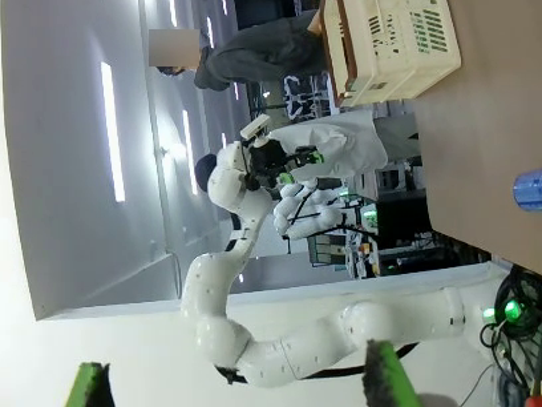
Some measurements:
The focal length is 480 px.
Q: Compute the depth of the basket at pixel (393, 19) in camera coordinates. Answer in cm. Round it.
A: Approximately 78 centimeters
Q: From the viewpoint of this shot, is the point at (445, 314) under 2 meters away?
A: Yes
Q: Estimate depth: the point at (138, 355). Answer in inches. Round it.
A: Approximately 77 inches
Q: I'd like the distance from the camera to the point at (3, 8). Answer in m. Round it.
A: Approximately 1.95 meters
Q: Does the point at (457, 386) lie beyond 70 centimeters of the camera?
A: Yes
